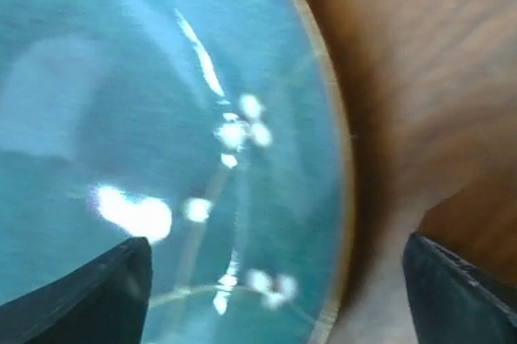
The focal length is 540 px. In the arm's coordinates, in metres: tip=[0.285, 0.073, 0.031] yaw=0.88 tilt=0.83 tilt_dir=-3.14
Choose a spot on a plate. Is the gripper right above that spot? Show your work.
Plate: pixel (83, 61)
Spot straight below the gripper: (303, 235)
Error right in the image ≈ -0.077 m
Error up in the image ≈ 0.049 m
Image right, in the arm's axes = (cos(yaw), sin(yaw)) = (cos(0.88), sin(0.88)) = (0.637, 0.771)
Image up, in the arm's axes = (-sin(yaw), cos(yaw)) = (-0.771, 0.637)
Move = error right × image right + error up × image up = -0.077 × (0.637, 0.771) + 0.049 × (-0.771, 0.637) = (-0.087, -0.028) m
Target = tip + move = (0.285, 0.073) + (-0.087, -0.028) = (0.198, 0.045) m
Distance to move = √((-0.087)² + (-0.028)²) = 0.091 m
Lined up (within 0.02 m)? 0.091 ≥ 0.02, so no
